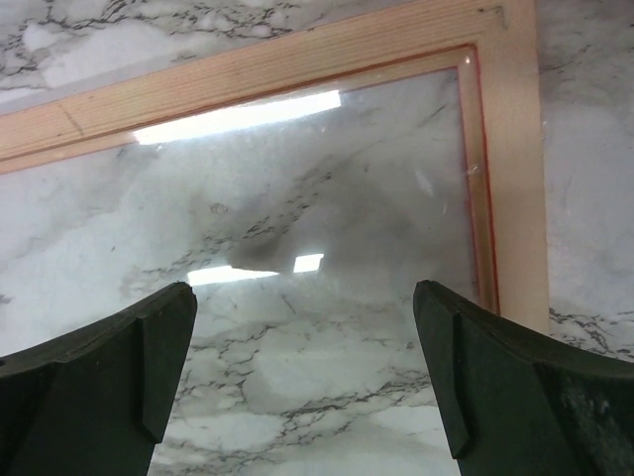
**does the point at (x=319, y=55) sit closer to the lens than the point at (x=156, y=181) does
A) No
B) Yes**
B

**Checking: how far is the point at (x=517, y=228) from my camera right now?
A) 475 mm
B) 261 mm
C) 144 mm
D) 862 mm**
C

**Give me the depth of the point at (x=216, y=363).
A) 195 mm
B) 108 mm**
A

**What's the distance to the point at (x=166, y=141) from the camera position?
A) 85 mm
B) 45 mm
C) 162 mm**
C

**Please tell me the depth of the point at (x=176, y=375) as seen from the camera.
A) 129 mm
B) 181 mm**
A

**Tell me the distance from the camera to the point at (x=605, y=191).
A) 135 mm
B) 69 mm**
A

